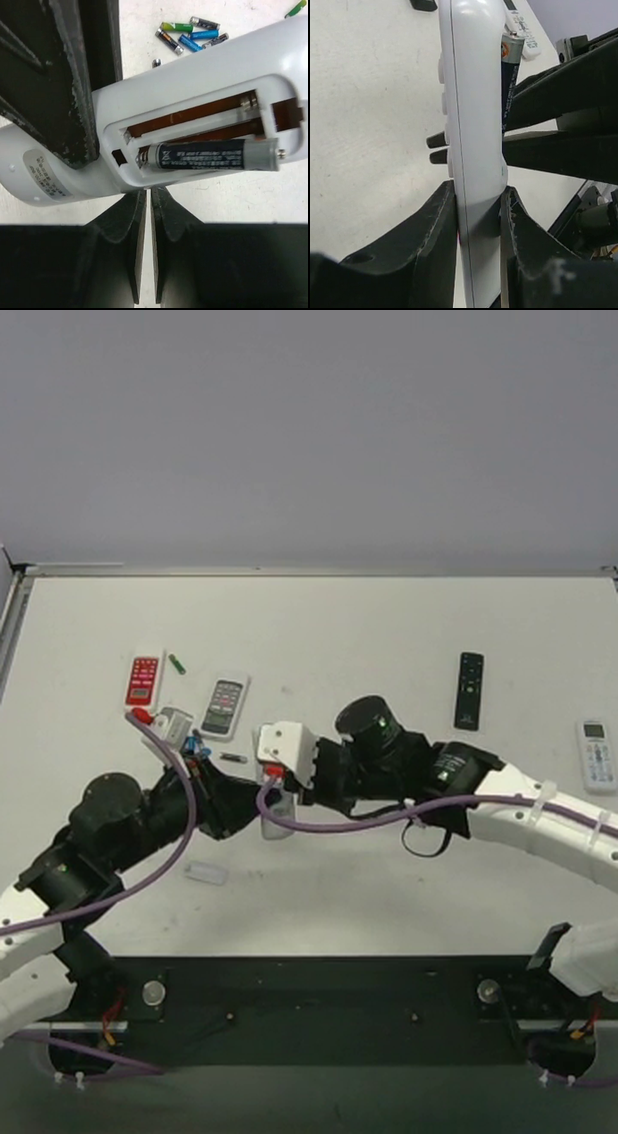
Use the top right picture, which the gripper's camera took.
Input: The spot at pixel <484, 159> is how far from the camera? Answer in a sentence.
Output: Relative to the camera, the spot at pixel <484, 159> sits at a depth of 12.0 cm.
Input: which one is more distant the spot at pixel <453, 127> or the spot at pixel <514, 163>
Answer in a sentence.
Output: Between the spot at pixel <453, 127> and the spot at pixel <514, 163>, the one lying at greater depth is the spot at pixel <514, 163>.
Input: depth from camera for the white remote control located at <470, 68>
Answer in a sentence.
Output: The white remote control located at <470, 68> is at a depth of 10.9 cm.
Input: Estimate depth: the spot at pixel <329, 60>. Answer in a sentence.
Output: The photo places the spot at pixel <329, 60> at a depth of 37.1 cm.
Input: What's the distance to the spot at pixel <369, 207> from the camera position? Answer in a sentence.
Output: The spot at pixel <369, 207> has a depth from the camera of 34.0 cm.
